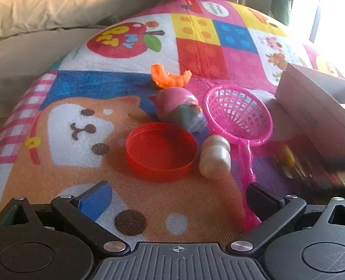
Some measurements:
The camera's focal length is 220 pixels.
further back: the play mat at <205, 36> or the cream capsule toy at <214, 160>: the play mat
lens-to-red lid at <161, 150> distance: 19.6 centimetres
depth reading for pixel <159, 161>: 18.5 centimetres
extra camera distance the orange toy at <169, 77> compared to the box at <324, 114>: 7.2 centimetres
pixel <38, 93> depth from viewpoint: 24.5 centimetres
